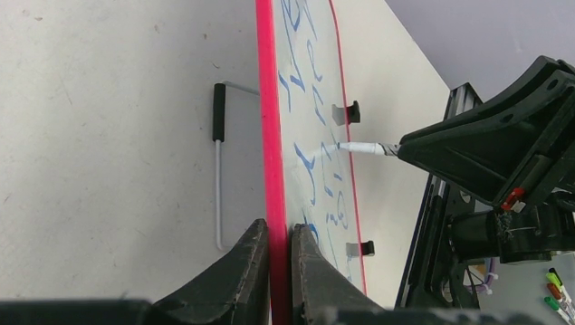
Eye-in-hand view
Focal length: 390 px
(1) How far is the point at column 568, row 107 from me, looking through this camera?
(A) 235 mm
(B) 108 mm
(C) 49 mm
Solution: A
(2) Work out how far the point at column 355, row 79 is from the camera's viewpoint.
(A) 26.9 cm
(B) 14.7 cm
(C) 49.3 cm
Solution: C
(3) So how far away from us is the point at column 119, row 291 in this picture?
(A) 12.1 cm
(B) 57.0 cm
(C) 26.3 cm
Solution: C
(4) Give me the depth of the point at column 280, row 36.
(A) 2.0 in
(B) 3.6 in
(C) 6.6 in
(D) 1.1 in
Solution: C
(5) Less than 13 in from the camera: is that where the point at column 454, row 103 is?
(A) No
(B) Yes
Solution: A
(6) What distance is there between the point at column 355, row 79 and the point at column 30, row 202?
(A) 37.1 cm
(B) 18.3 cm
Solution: A
